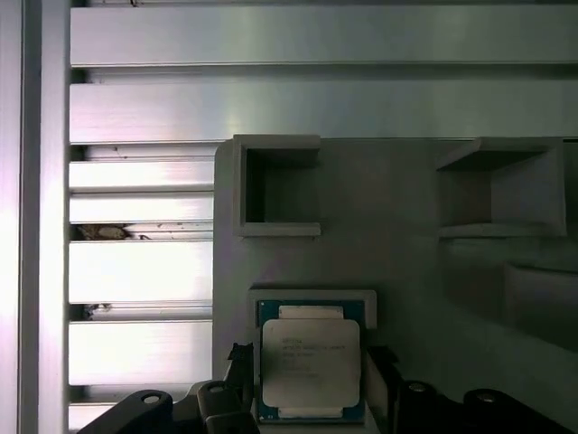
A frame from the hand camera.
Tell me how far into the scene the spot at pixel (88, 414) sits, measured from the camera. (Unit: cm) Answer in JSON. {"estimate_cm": 17.4}
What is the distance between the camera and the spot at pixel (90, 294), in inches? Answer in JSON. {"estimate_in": 6.9}
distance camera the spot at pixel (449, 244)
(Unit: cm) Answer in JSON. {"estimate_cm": 17.2}
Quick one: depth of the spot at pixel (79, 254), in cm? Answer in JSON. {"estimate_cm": 17.7}
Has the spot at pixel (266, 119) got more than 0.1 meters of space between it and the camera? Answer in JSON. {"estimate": true}
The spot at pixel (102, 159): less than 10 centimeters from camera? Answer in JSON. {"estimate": false}
